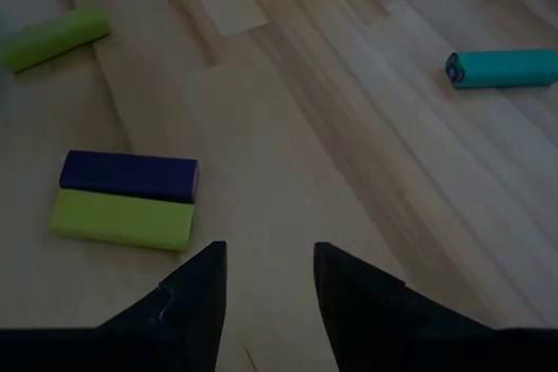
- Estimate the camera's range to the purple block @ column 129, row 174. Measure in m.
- About 0.195 m.
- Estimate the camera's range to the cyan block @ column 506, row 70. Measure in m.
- About 0.239 m.
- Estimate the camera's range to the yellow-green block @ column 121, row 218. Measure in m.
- About 0.183 m.
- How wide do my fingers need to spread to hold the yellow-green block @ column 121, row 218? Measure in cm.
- It measures about 2.5 cm.
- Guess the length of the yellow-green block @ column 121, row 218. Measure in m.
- Somewhere around 0.075 m.
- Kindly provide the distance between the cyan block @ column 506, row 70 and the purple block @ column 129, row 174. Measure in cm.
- About 26.3 cm.
